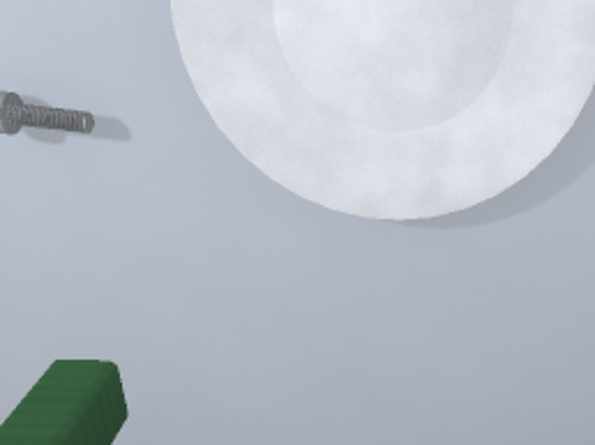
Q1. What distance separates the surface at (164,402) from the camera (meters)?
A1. Approximately 0.420 meters

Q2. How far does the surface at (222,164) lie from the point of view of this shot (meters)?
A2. Approximately 0.352 meters

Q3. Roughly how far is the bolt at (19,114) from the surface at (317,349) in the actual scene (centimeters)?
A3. Approximately 18.1 centimeters

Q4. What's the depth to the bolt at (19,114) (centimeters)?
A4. Approximately 34.7 centimeters

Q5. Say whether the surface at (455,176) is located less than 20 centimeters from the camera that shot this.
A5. No

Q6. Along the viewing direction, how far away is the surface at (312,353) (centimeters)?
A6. Approximately 38.8 centimeters

